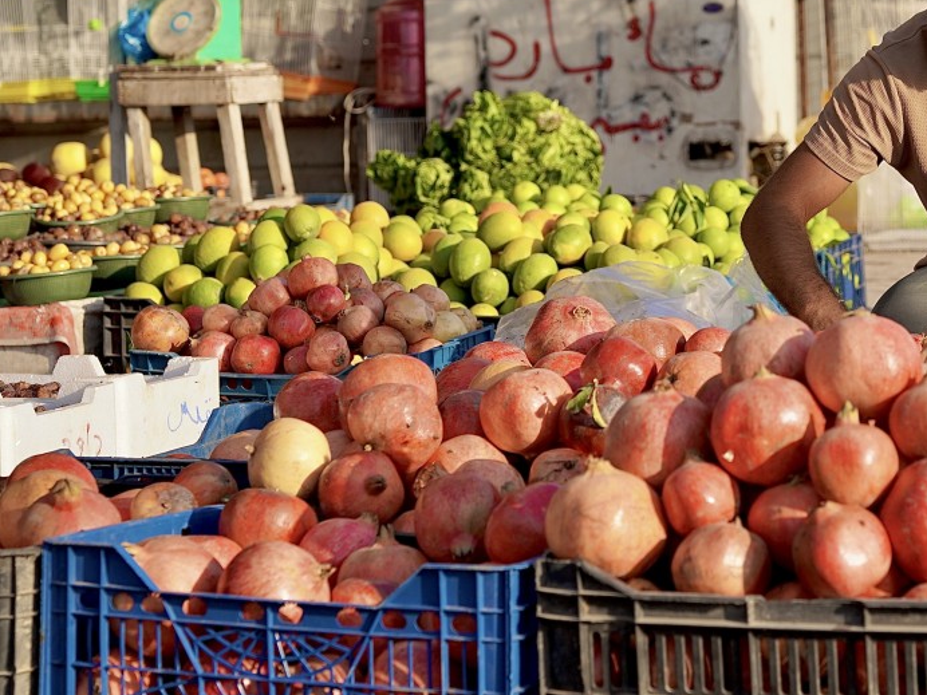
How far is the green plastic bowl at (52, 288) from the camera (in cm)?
702.0
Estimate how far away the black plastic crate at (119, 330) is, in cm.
679.3
